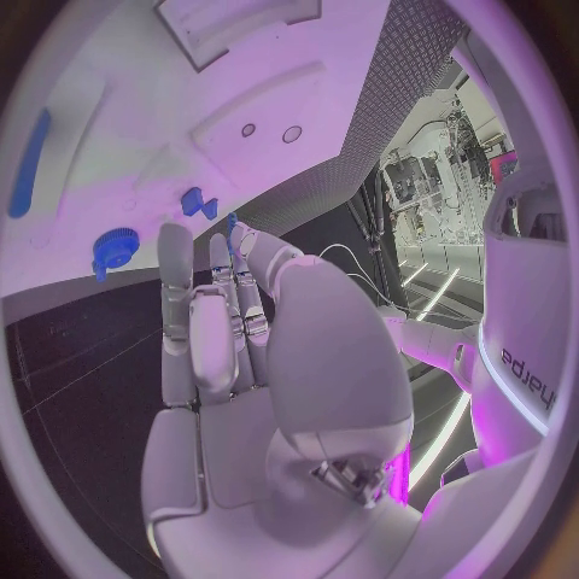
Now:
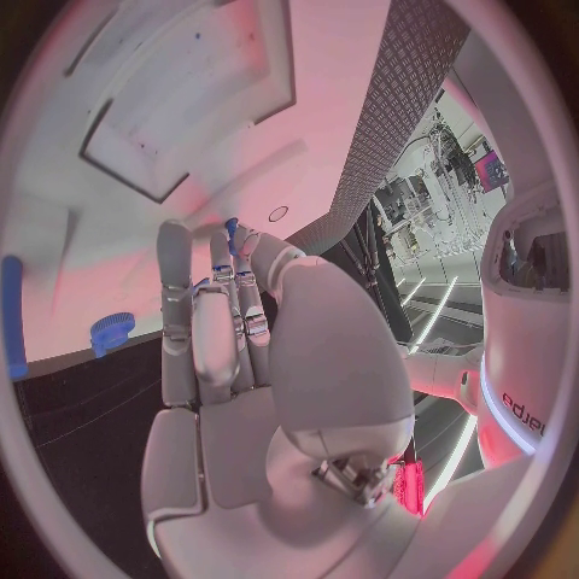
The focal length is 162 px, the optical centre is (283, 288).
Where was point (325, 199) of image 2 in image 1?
[336, 139]
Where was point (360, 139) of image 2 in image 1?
[373, 78]
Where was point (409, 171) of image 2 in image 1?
[422, 152]
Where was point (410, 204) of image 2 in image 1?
[420, 186]
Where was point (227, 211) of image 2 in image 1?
[247, 115]
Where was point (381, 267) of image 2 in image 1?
[386, 236]
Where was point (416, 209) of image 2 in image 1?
[426, 192]
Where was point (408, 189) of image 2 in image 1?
[419, 171]
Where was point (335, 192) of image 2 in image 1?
[347, 133]
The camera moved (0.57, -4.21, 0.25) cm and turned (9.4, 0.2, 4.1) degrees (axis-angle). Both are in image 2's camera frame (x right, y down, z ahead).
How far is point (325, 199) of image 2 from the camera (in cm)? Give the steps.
Same point in image 1: (336, 139)
Lens distortion: too large to triangulate
Estimated depth ≈ 19.8 cm
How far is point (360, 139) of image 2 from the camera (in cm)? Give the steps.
Same point in image 1: (373, 78)
Lens distortion: too large to triangulate
Estimated depth ≈ 11.8 cm
